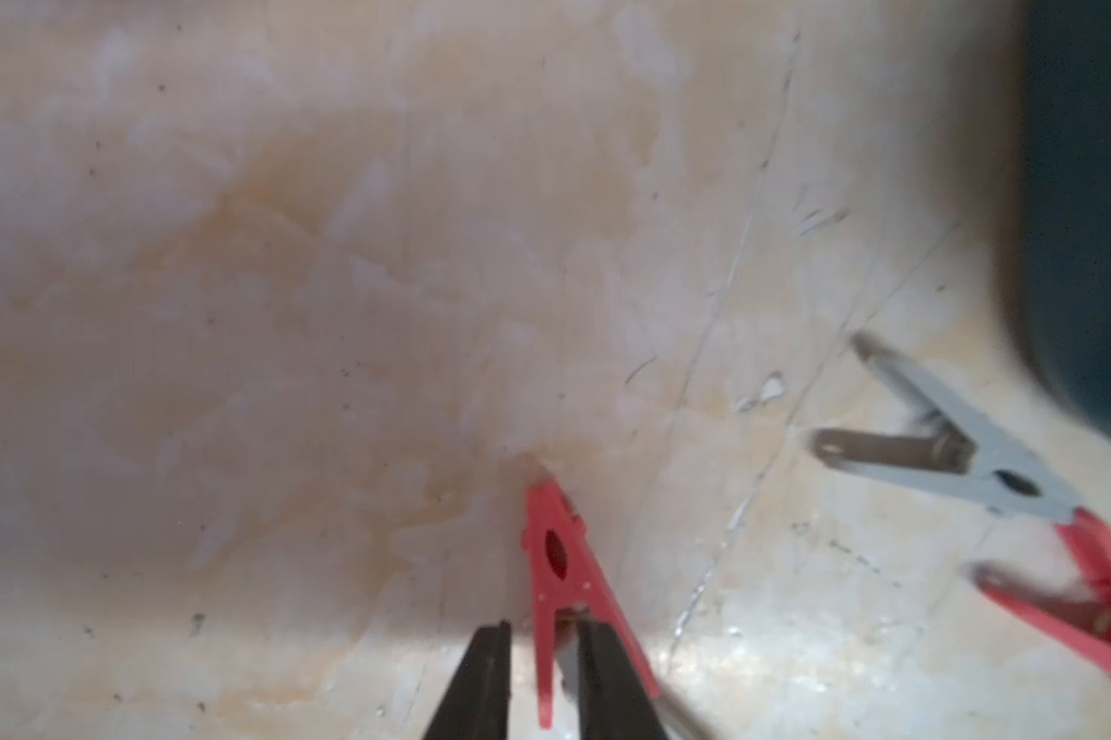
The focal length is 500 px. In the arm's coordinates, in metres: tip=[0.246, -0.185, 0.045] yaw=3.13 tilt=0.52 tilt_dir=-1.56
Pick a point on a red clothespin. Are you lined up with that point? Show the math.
Red clothespin: at (569, 582)
Going straight down, the gripper lands at: (540, 591)
Gap right in the image ~ 0.007 m
Gap up in the image ~ 0.002 m
Image right, in the arm's axes = (cos(yaw), sin(yaw)) = (cos(3.13), sin(3.13)) = (-1.000, 0.012)
Image up, in the arm's axes = (-sin(yaw), cos(yaw)) = (-0.012, -1.000)
Move = gap right * image right + gap up * image up = 0.007 * (-1.000, 0.012) + 0.002 * (-0.012, -1.000) = (-0.007, -0.002) m
New position = tip + move = (0.246, -0.185) + (-0.007, -0.002) = (0.239, -0.187) m
Length of the move = sqrt((-0.007)**2 + (-0.002)**2) = 0.007 m
Lined up (within 0.02 m)? 0.007 < 0.02, so yes
